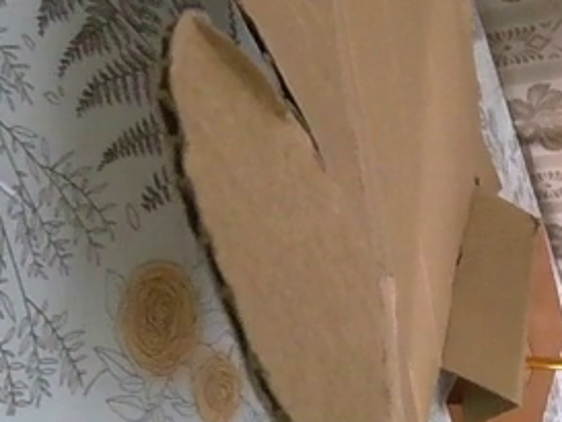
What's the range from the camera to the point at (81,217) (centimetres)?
25.5
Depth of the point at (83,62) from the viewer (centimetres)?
26.0
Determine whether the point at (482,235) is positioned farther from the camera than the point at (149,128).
yes
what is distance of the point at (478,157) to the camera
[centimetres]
53.5
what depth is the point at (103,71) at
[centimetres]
26.7
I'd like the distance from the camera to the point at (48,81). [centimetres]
24.9
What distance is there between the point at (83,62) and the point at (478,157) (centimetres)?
33.6
